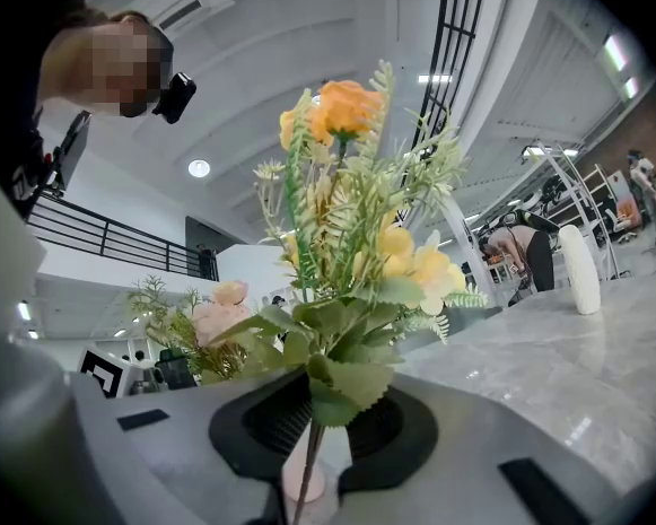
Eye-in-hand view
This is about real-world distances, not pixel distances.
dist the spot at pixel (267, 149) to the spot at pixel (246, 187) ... 134 cm.
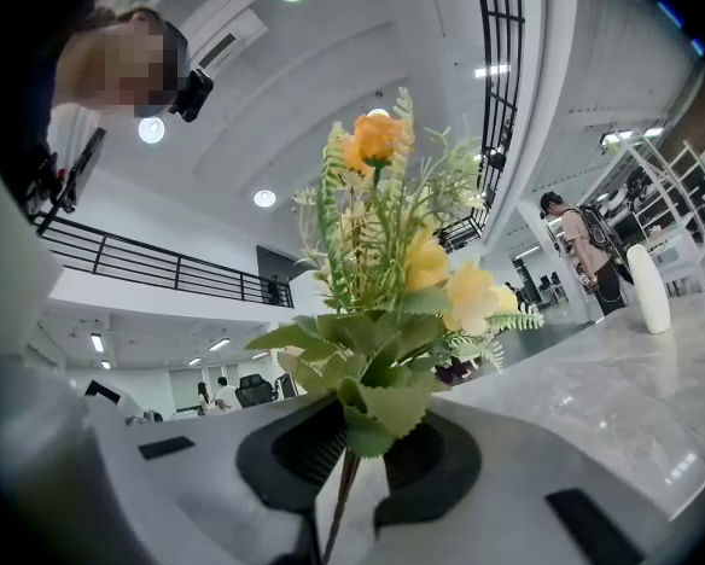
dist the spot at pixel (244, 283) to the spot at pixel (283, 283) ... 114 cm.
